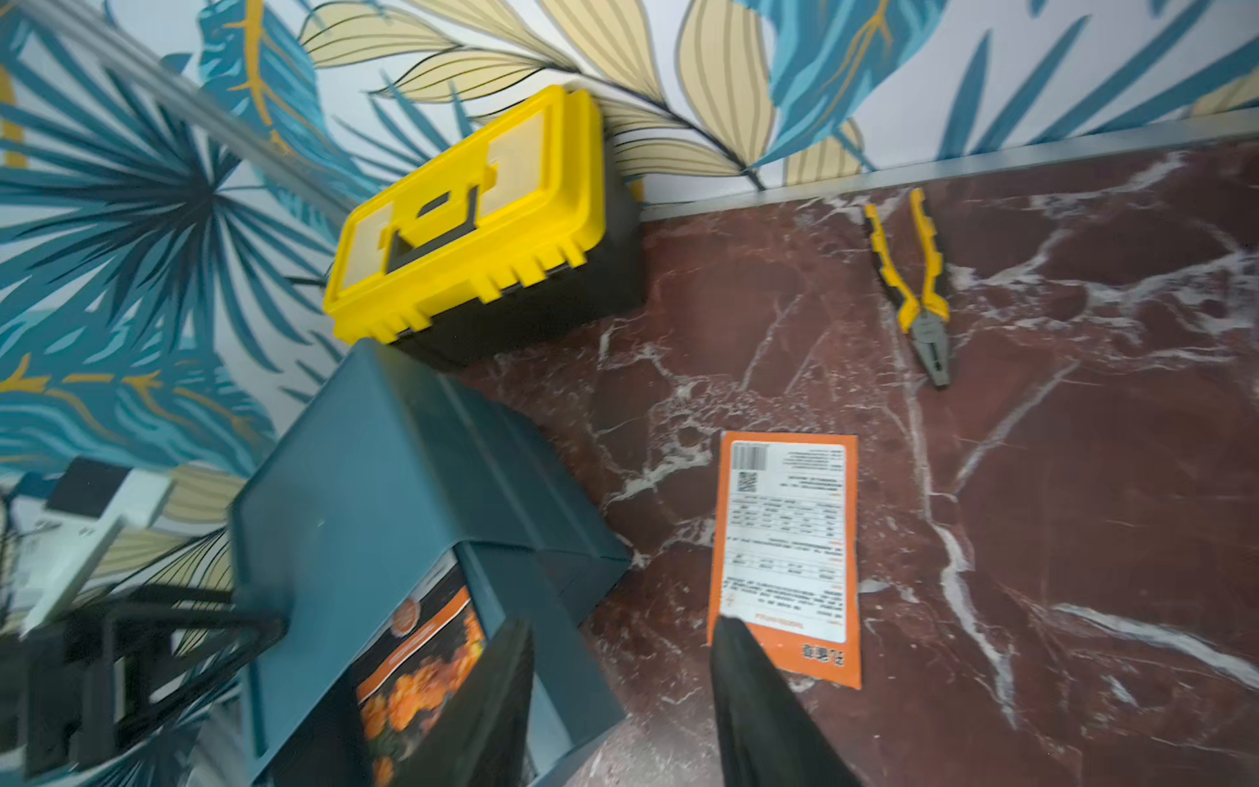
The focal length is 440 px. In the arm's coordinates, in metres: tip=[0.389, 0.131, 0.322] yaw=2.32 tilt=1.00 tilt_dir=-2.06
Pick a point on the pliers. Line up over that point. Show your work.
Pliers: at (920, 315)
Spot straight below the gripper: (795, 627)
Offset right in the image: about 0.132 m
Offset up in the image: about 0.213 m
Image right, in the arm's axes = (cos(yaw), sin(yaw)) = (cos(2.32), sin(2.32)) = (-0.681, 0.732)
Image up, in the arm's axes = (-sin(yaw), cos(yaw)) = (-0.732, -0.681)
Move = offset right * image right + offset up * image up = 0.132 * (-0.681, 0.732) + 0.213 * (-0.732, -0.681) = (-0.246, -0.048) m
Target = tip + move = (0.389, 0.131) + (-0.246, -0.048) = (0.143, 0.083) m
Distance to move = sqrt((-0.246)^2 + (-0.048)^2) = 0.251 m
Already lined up (within 0.02 m)? 0.251 >= 0.02, so no
